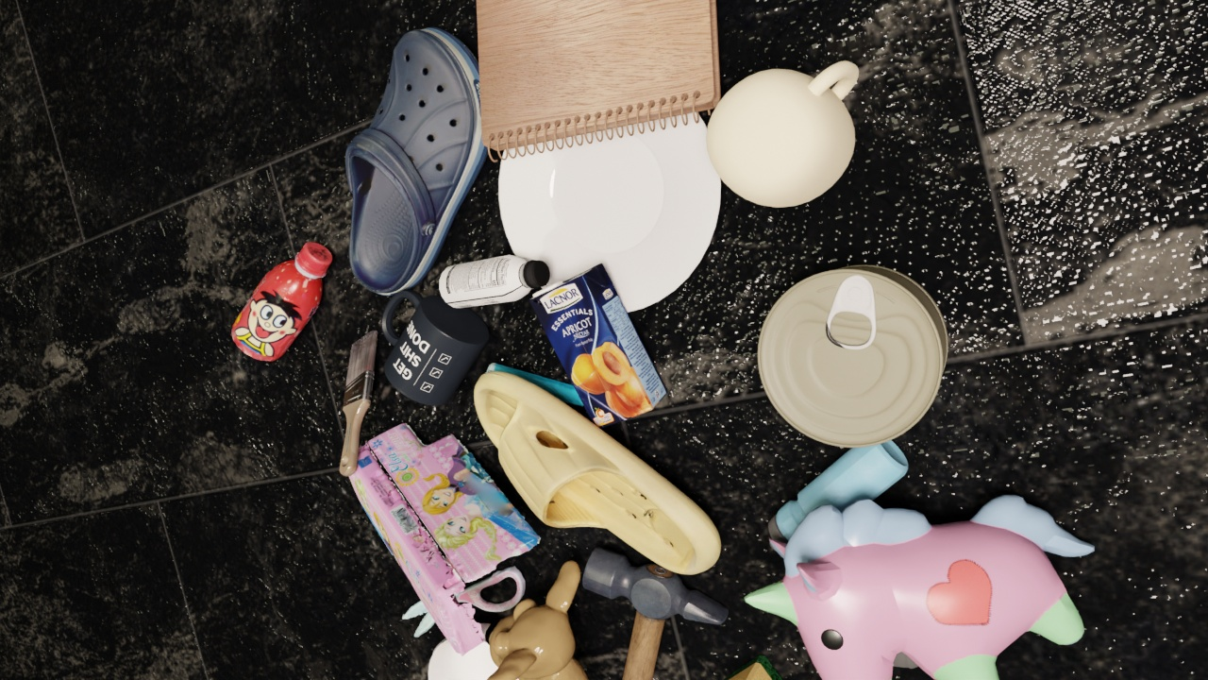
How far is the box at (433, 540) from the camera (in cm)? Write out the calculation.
Edges: (384, 431), (509, 609)
True size ≈ 20.6 cm
Apparent size = √((509 - 384)² + (609 - 431)²) = 218 px
Focal length ≈ 870 px
Depth = focal length × true size / apparent size = 870 × 20.6 / 218 = 82.2 cm
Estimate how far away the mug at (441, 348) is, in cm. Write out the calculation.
Edges: (435, 295), (434, 405)
True size ≈ 10.4 cm
Apparent size = √((435 - 434)² + (405 - 295)²) = 110 px
Depth = focal length × true size / apparent size = 870 × 10.4 / 110 = 82.3 cm
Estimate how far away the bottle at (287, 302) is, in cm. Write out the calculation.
Edges: (322, 244), (246, 355)
True size ≈ 13.8 cm
Apparent size = √((322 - 246)² + (355 - 244)²) = 135 px
Depth = focal length × true size / apparent size = 870 × 13.8 / 135 = 88.9 cm
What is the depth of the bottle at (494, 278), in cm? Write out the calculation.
Edges: (439, 290), (549, 271)
True size ≈ 10.0 cm
Apparent size = √((549 - 439)² + (290 - 271)²) = 112 px
Depth = focal length × true size / apparent size = 870 × 10.0 / 112 = 77.7 cm
